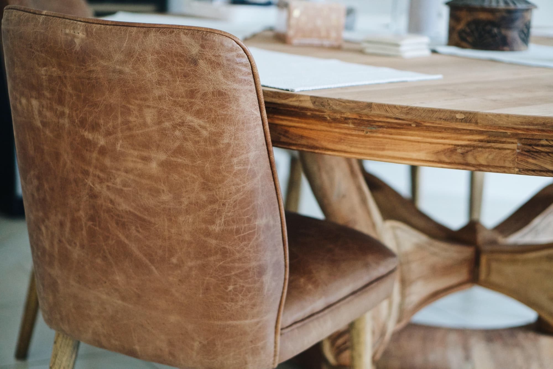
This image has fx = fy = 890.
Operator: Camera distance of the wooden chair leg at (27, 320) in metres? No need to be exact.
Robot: Along the camera's viewing axis, the wooden chair leg at (27, 320) is 2.0 metres out.
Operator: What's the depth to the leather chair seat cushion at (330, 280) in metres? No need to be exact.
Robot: The z-distance from the camera to the leather chair seat cushion at (330, 280) is 1.5 metres.
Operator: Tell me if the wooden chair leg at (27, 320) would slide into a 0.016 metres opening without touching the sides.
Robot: No.
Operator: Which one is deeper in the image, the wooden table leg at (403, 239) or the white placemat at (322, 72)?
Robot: Of the white placemat at (322, 72) and the wooden table leg at (403, 239), the camera is farther from the wooden table leg.
